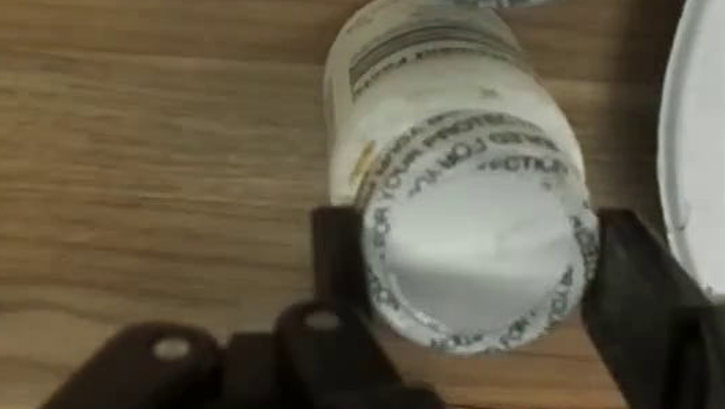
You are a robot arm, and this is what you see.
depth of the spot at pixel x=266, y=368
Answer in a sentence.
Answer:
The photo places the spot at pixel x=266, y=368 at a depth of 12.5 cm.
I want to know how far the spot at pixel x=524, y=234 is from the spot at pixel x=193, y=368. Answer in a sentence.
Answer:
The straight-line distance between the spot at pixel x=524, y=234 and the spot at pixel x=193, y=368 is 6.6 cm.
How far back from the lens is the spot at pixel x=251, y=124? Answer in a sentence.
Answer:
The spot at pixel x=251, y=124 appears at a camera distance of 24.0 cm.
Report the point-to-point distance between the spot at pixel x=369, y=188 and the spot at pixel x=150, y=201. Answer in a sentence.
Answer:
In the real scene, the spot at pixel x=369, y=188 and the spot at pixel x=150, y=201 are separated by 10.1 cm, point to point.
Which sits closer to the camera, the spot at pixel x=369, y=188 or the spot at pixel x=150, y=201, in this frame? Answer in a sentence.
Answer:
Weighing the spot at pixel x=369, y=188 against the spot at pixel x=150, y=201 for camera distance, the nearer is the spot at pixel x=369, y=188.
Which lies at a shorter distance from the camera: the spot at pixel x=351, y=272 or the spot at pixel x=193, y=368? Answer in a sentence.
Answer:
Comparing the spot at pixel x=351, y=272 and the spot at pixel x=193, y=368, the smaller distance from the camera belongs to the spot at pixel x=193, y=368.
